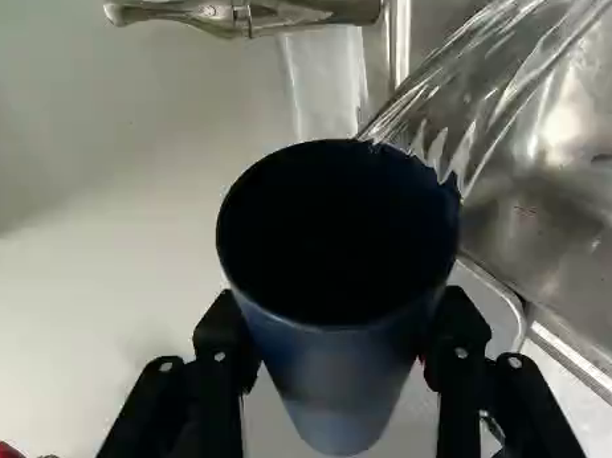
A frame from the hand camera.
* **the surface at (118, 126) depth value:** 406 mm
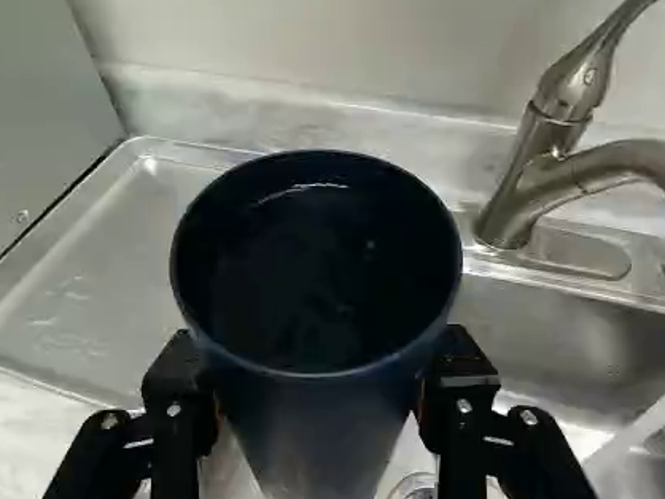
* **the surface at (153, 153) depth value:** 503 mm
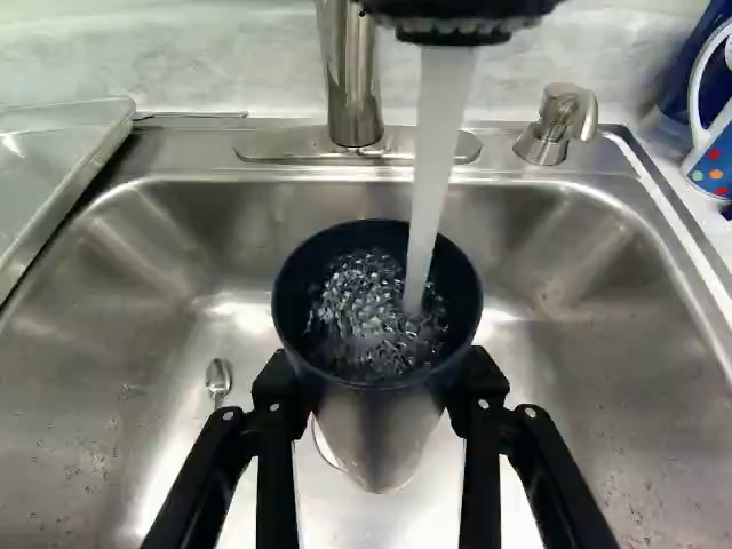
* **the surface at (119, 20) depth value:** 267 mm
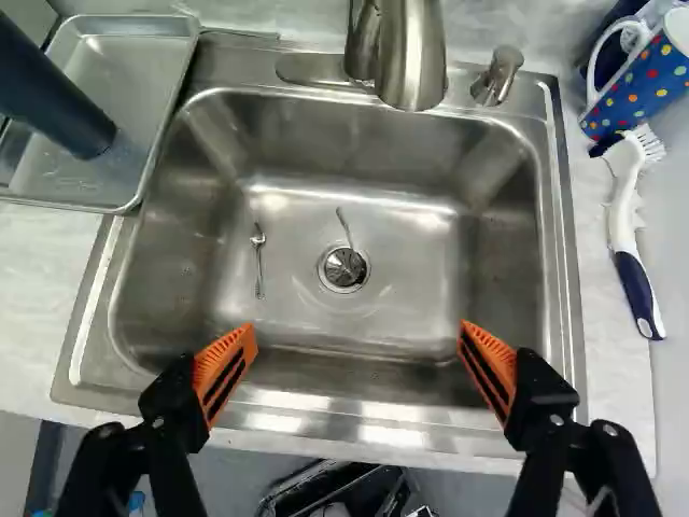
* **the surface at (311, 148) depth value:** 472 mm
